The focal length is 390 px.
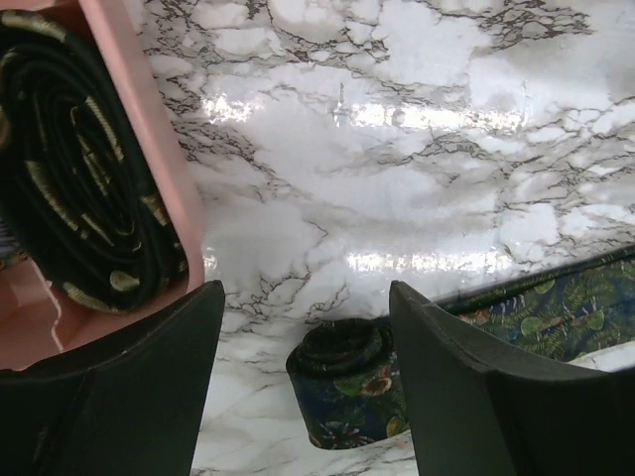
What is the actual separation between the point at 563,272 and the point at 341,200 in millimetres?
159

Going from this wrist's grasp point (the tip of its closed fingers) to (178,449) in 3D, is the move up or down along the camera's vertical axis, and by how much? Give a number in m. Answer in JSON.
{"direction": "down", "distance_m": 0.038}

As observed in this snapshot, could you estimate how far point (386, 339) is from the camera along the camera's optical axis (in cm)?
22.0

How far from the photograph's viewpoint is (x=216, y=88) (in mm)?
203

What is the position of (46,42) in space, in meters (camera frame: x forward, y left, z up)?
(0.128, 0.091, 0.067)

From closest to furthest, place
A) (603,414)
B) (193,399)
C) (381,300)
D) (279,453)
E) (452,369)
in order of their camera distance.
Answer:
(603,414)
(452,369)
(193,399)
(381,300)
(279,453)

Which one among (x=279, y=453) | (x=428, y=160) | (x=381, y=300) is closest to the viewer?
(x=428, y=160)

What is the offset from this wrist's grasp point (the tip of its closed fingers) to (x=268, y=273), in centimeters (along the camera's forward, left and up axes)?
(8.5, 2.5, 0.0)

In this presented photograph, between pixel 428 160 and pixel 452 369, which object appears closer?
pixel 452 369

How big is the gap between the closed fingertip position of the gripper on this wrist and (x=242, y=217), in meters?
0.089

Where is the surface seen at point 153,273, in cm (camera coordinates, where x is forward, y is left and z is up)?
(15.4, 6.6, -1.2)

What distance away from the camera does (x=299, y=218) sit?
22.8 cm

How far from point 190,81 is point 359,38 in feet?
0.303

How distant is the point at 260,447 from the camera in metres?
0.268

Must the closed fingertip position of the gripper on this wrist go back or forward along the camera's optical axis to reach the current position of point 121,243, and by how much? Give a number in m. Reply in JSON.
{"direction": "forward", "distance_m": 0.023}

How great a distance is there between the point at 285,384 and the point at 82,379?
0.674 ft

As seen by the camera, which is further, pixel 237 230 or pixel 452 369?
pixel 237 230

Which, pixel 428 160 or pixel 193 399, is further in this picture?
pixel 428 160

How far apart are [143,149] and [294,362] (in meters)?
0.145

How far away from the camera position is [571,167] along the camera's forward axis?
244mm

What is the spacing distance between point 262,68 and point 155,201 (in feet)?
0.351

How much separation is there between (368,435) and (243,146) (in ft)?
0.584

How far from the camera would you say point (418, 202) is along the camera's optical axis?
0.236 metres

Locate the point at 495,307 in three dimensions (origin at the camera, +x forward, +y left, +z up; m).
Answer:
(0.247, -0.112, -0.042)

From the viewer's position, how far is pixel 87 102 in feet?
0.458

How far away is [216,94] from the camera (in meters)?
0.203

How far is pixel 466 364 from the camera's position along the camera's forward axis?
0.074 metres
